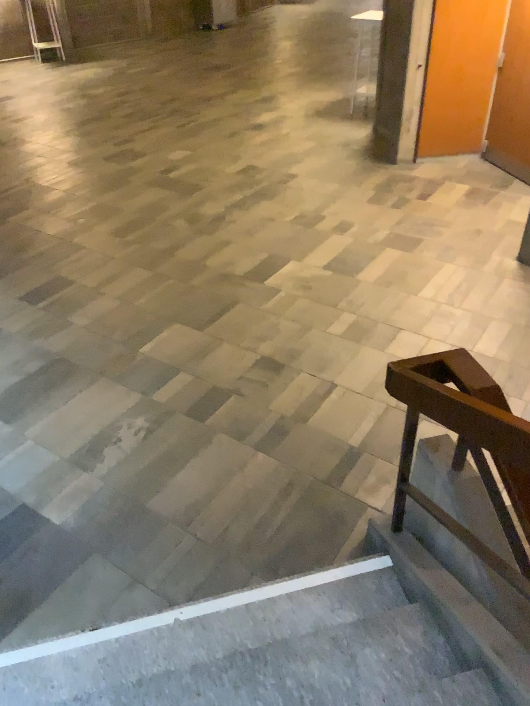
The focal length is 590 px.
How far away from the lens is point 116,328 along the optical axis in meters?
4.11

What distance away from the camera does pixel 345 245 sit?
195 inches

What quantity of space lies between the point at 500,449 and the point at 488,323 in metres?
2.66

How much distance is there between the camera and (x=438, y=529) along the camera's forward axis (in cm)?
236

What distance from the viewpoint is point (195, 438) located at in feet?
10.6

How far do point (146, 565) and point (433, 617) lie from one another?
4.05 ft

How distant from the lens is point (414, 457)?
242cm

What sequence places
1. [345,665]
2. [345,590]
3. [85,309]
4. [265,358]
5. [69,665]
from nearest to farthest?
1. [345,665]
2. [69,665]
3. [345,590]
4. [265,358]
5. [85,309]

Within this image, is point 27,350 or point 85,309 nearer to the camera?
point 27,350

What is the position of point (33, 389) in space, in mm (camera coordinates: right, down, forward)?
(-1414, 267, 3592)

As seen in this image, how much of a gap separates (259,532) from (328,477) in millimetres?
480

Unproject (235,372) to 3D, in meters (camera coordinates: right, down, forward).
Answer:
(-0.18, 0.17, 3.68)

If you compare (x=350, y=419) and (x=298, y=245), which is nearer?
(x=350, y=419)

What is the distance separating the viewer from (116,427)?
3.30 meters

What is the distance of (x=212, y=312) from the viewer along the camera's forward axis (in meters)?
4.25

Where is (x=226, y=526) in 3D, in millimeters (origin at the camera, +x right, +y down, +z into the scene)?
(-176, 854, 2758)

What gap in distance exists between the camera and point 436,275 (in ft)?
15.0

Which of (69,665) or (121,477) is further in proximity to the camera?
(121,477)

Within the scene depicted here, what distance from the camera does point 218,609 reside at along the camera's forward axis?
230cm

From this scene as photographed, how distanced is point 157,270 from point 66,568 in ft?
8.80

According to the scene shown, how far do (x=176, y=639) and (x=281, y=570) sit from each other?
554 mm

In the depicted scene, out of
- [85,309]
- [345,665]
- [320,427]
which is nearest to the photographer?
[345,665]

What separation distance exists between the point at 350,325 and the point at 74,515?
7.13ft
